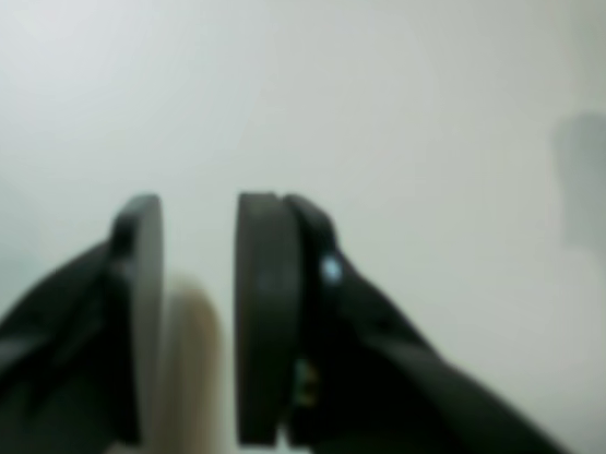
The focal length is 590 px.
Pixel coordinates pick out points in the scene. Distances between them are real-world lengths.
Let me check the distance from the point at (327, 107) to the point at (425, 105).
0.032 m.
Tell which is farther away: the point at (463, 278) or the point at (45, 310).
The point at (463, 278).
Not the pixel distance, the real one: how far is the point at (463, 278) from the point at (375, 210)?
0.035 m.
